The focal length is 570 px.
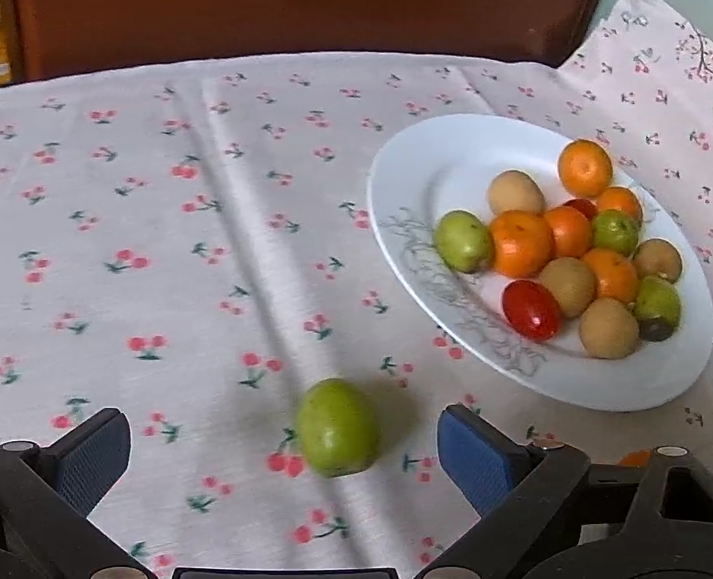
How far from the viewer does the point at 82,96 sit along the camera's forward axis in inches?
11.50

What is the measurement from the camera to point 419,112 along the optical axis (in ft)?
1.161

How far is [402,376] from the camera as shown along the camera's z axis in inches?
8.81

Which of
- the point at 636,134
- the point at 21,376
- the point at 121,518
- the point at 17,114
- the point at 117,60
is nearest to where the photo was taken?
the point at 121,518

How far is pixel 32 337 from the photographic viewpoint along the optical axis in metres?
0.195

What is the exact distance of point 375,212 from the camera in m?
0.260

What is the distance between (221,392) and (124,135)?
0.163 metres

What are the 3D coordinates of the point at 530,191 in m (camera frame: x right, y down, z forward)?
(0.090, -0.049, 0.279)

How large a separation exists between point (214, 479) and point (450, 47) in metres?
0.362

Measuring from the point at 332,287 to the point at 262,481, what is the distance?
0.092 m

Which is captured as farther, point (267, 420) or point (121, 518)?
point (267, 420)

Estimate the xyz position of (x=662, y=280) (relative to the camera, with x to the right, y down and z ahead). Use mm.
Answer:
(155, -4, 256)

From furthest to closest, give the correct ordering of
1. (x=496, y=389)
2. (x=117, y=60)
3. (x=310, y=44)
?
(x=310, y=44) → (x=117, y=60) → (x=496, y=389)

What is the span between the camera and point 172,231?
0.246 meters

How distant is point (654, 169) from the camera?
1.272 feet

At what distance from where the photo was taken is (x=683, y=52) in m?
0.360

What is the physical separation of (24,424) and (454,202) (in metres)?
0.229

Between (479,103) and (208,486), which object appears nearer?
(208,486)

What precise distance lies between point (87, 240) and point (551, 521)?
0.734 feet

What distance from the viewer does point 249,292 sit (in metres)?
0.233

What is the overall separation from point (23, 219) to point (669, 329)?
313mm

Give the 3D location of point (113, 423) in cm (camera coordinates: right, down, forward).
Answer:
(-5.8, 3.3, 12.6)
